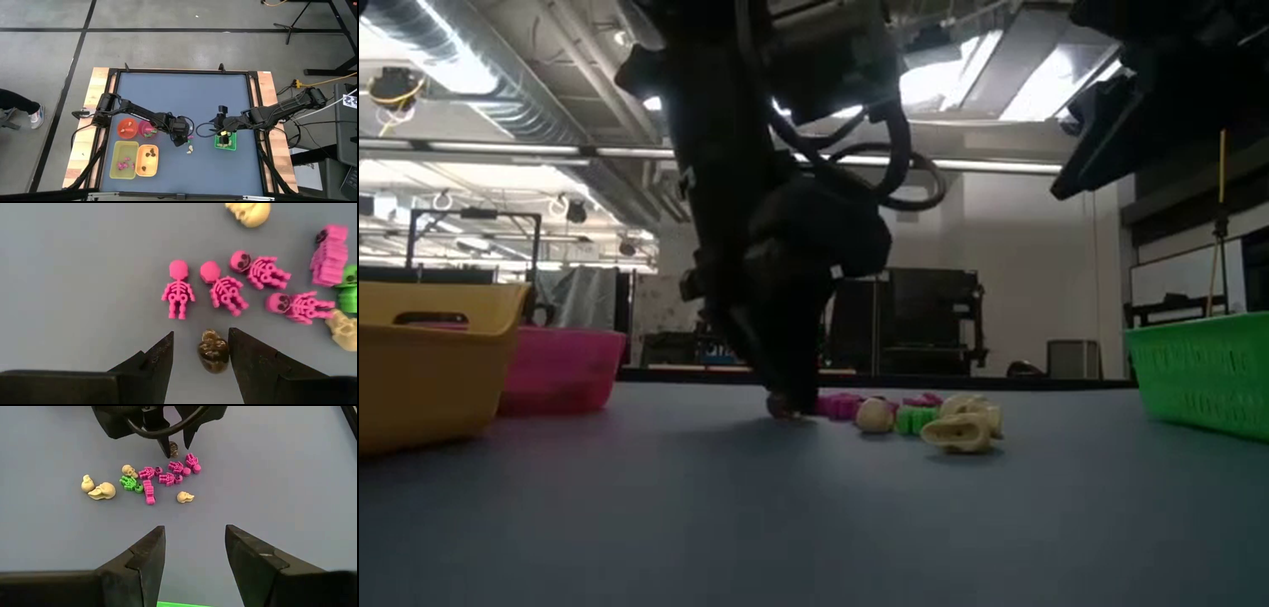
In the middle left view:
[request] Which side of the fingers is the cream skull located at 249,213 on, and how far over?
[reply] In the left-right direction, the cream skull located at 249,213 is displaced from the claw by 2.8 centimeters right.
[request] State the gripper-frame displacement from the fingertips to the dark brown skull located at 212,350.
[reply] For the tool tip to get to the dark brown skull located at 212,350, move it 0.8 centimeters right, 0.2 centimeters down and 1.3 centimeters back.
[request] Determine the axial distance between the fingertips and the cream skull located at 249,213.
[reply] To be level with the cream skull located at 249,213, the gripper must still advance 1.5 centimeters.
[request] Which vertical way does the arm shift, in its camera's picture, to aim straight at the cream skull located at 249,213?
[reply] In the wrist camera frame, the gripper points at the cream skull located at 249,213 by going up.
